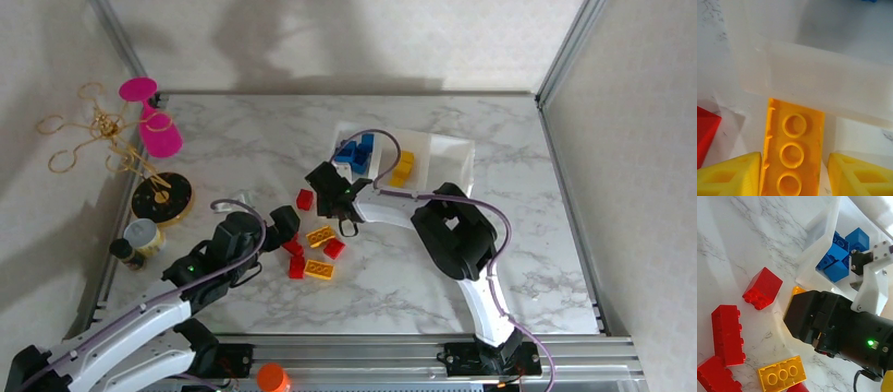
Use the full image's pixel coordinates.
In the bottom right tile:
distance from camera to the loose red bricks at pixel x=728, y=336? 21cm.
